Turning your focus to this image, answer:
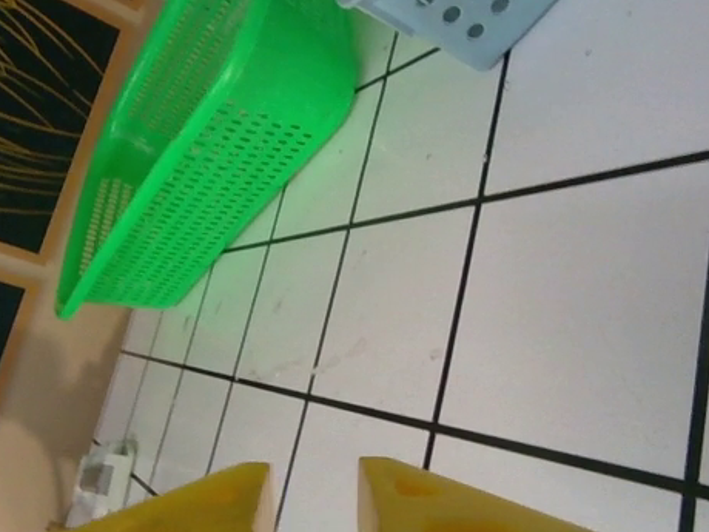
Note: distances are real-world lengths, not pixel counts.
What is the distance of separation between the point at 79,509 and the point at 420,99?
0.50 meters

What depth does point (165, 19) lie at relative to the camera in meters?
0.55

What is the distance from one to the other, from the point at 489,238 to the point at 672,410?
10.3cm

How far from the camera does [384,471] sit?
86 mm

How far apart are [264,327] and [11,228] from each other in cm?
44.2

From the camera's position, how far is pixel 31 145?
69.1 cm

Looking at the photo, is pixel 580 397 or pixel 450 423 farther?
pixel 450 423

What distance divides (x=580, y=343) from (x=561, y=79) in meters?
0.11

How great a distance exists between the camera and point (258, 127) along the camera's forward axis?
0.37 metres

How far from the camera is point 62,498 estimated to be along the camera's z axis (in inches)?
26.95

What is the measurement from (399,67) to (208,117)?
119 millimetres

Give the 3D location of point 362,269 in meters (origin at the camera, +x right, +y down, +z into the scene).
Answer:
(0.004, 0.002, 0.330)

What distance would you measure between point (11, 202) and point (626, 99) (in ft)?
2.19

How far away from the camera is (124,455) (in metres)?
0.51

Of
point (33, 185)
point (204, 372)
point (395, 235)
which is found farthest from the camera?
point (33, 185)

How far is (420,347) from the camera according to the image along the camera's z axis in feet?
0.90

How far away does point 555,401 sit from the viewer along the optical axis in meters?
0.21

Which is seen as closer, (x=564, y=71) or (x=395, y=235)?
(x=564, y=71)

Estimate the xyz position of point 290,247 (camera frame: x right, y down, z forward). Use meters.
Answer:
(-0.043, -0.012, 0.408)

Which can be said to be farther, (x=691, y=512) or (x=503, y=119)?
(x=503, y=119)

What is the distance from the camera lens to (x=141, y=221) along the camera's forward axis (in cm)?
41.7

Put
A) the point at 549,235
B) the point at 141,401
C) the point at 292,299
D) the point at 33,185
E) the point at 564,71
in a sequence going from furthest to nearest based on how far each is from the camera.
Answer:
1. the point at 33,185
2. the point at 141,401
3. the point at 292,299
4. the point at 564,71
5. the point at 549,235

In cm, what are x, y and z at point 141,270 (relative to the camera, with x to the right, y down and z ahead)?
(-17.1, 0.4, 47.5)
